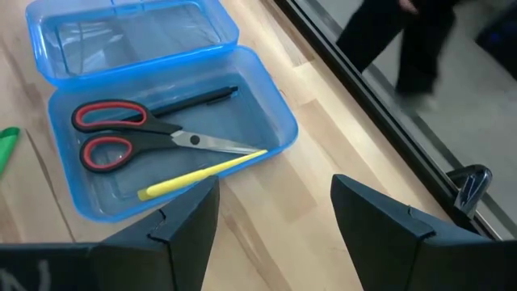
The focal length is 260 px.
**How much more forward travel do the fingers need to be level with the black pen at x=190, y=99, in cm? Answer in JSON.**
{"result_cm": 20.2}

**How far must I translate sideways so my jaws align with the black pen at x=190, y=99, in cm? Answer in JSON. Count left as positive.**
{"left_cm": 8.7}

